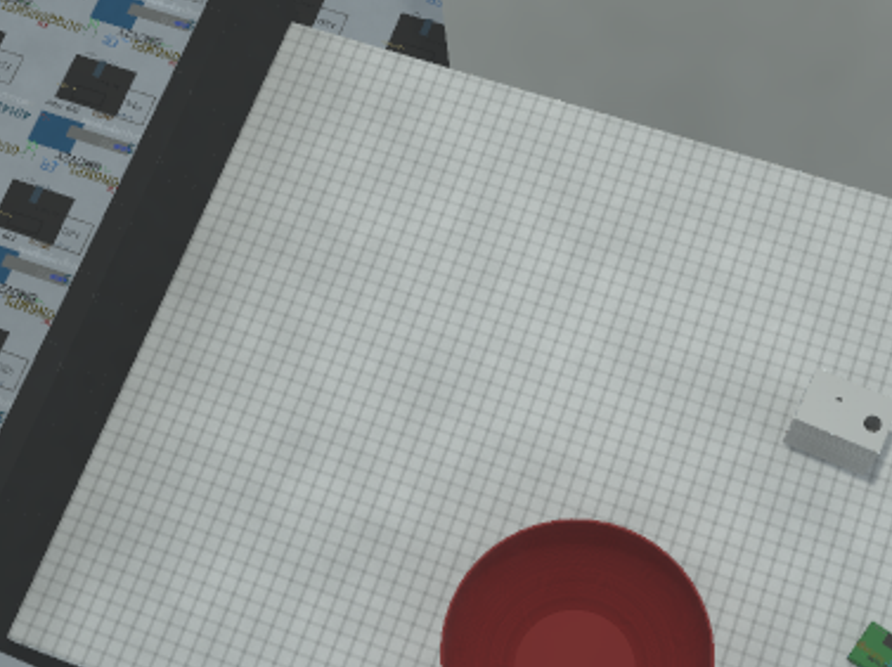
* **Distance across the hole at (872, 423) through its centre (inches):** 0.5
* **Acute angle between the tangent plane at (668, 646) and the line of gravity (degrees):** 40
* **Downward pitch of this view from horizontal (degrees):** 67
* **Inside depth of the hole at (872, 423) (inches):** 0.9
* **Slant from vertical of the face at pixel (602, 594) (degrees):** 47
